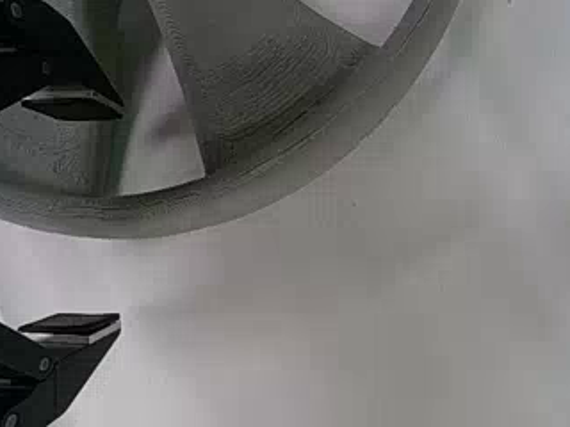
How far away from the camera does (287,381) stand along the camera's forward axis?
17.4cm

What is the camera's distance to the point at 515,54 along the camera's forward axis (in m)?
0.171

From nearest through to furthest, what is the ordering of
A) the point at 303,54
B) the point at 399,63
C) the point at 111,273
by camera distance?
the point at 399,63 → the point at 303,54 → the point at 111,273

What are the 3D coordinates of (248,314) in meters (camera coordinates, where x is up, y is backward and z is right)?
(-0.047, -0.179, -0.017)

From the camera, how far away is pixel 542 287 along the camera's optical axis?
0.527ft

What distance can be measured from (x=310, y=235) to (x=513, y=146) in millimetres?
98

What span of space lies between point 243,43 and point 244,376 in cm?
15.0

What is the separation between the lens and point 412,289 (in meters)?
0.169

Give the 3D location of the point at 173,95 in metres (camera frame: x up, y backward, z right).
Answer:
(0.058, -0.191, -0.055)

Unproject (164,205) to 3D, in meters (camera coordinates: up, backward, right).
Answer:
(0.003, -0.134, -0.042)

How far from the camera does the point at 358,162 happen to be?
0.177m

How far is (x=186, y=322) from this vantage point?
184 millimetres

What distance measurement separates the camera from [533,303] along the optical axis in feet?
0.527

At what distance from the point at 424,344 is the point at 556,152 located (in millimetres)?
102

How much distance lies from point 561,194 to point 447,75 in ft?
0.236

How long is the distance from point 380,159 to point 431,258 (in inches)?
1.98

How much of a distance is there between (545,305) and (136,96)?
21.2 centimetres

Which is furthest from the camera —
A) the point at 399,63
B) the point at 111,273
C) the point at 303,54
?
the point at 111,273

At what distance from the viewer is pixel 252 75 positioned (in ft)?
0.545

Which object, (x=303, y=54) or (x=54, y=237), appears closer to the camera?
(x=303, y=54)

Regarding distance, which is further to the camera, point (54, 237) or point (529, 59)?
point (54, 237)

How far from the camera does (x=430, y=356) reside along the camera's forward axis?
6.51 inches

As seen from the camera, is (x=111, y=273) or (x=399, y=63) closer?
(x=399, y=63)
